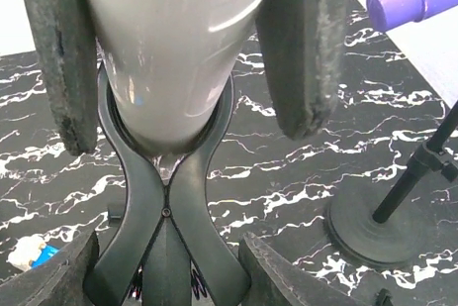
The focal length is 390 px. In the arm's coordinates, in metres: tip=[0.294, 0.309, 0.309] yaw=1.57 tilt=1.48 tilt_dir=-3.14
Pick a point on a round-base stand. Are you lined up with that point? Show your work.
Round-base stand: at (388, 245)
Spot straight below the gripper: (168, 241)
Offset right in the picture ≈ 0.241 m
Offset up in the picture ≈ 0.133 m
Picture right, in the arm's axes = (cos(yaw), sin(yaw)) = (cos(1.57), sin(1.57)) = (0.001, 1.000)
Picture up, in the arm's axes = (-sin(yaw), cos(yaw)) = (-1.000, 0.001)
Move = offset right · picture right + offset up · picture up = 0.241 · (0.001, 1.000) + 0.133 · (-1.000, 0.001) = (-0.133, 0.241) m
Target = tip + move = (0.294, 0.309) + (-0.133, 0.241) = (0.161, 0.550) m
Distance to move = √((-0.133)² + 0.241²) = 0.275 m
Lined up (within 0.02 m)? 0.275 ≥ 0.02, so no
